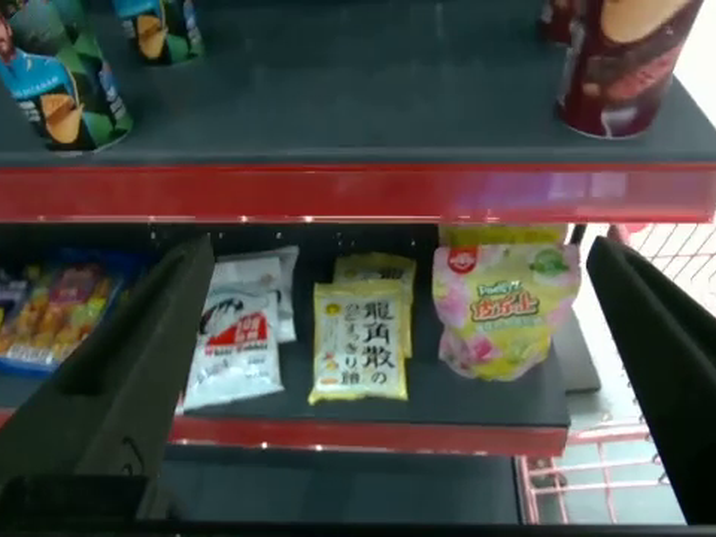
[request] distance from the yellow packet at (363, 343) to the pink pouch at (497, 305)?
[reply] around 202mm
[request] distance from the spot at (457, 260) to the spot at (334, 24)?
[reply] around 291mm
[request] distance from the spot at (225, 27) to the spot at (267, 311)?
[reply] around 383mm
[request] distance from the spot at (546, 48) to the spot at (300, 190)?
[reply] around 257mm
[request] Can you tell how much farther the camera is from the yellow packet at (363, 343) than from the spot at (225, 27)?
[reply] around 202mm
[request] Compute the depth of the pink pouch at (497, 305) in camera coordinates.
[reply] around 595mm
